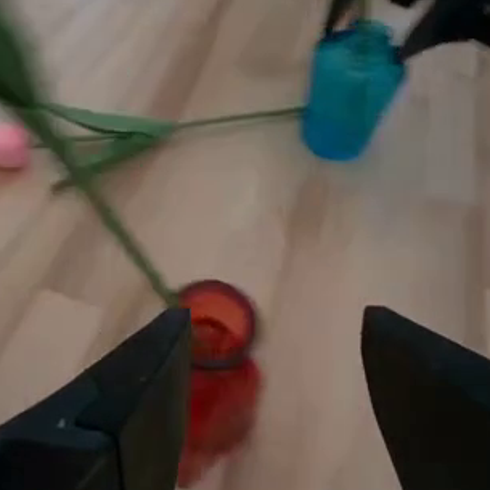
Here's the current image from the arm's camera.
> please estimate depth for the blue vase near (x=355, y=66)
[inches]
roughly 14.4in
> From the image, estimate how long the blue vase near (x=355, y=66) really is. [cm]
roughly 10.3cm
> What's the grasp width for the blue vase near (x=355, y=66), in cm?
roughly 6.1cm
